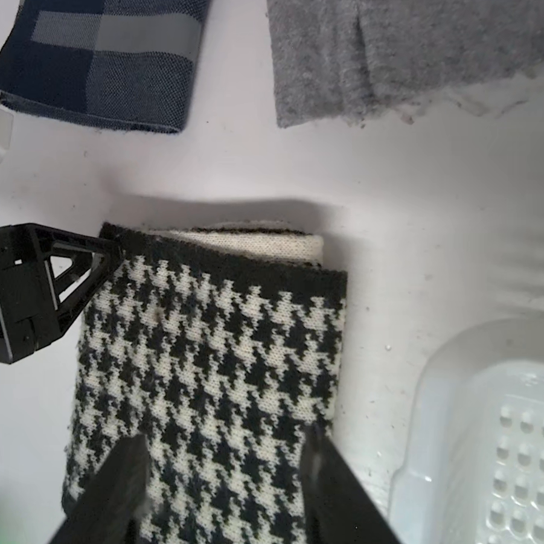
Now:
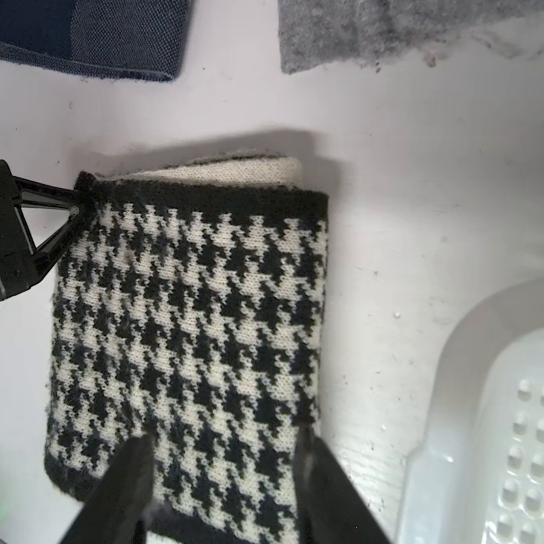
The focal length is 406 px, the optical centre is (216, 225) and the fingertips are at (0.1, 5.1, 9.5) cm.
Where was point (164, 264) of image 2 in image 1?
[192, 325]
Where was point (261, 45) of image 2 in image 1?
[258, 103]
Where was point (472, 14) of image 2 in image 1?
[441, 81]
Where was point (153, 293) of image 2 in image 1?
[178, 352]
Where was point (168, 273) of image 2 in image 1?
[195, 334]
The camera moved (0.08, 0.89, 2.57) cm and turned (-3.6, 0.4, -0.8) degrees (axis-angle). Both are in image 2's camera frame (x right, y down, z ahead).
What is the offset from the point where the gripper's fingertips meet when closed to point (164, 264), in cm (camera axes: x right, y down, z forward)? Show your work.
Same point in image 1: (192, 325)
Lens distortion: small, but non-square pixels can throw off triangulation
Estimated depth: about 25.4 cm
Right of the camera = (x - centre x) * depth / focal length = (164 - 216) * 25.4 / 406 = -3.3 cm
Down from the camera = (y - centre y) * depth / focal length = (264 - 225) * 25.4 / 406 = 2.4 cm
From the fingertips = (right, down, depth) - fingertips = (-3.3, 2.4, 25.4) - (0.1, 5.1, 9.5) = (-3.4, -2.7, 15.9) cm
Between the fingers? no
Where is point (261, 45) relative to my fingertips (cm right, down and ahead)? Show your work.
Same point in image 1: (258, 103)
Lens distortion: small, but non-square pixels can throw off triangulation
Estimated depth: about 28.2 cm
Right of the camera: about 3.1 cm
Down from the camera: about -11.6 cm
From the fingertips = (right, down, depth) - fingertips = (3.1, -11.6, 28.2) - (0.1, 5.1, 9.5) = (3.0, -16.7, 18.7) cm
Between the fingers? no
